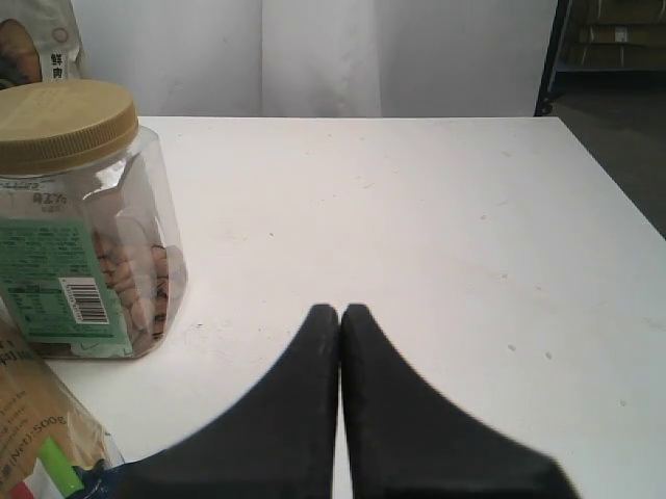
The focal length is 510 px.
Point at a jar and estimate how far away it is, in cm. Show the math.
Location: (94, 272)
Endpoints: (93, 81), (93, 357)
Span in pixels = 357 - 81 = 276 px
Actual span ≈ 17.6 cm
Depth = focal length · actual span / span in pixels = 510 · 17.6 / 276 = 32.5 cm
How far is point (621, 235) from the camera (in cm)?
46.3
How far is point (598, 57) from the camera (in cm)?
293.1
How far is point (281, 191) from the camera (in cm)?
52.9
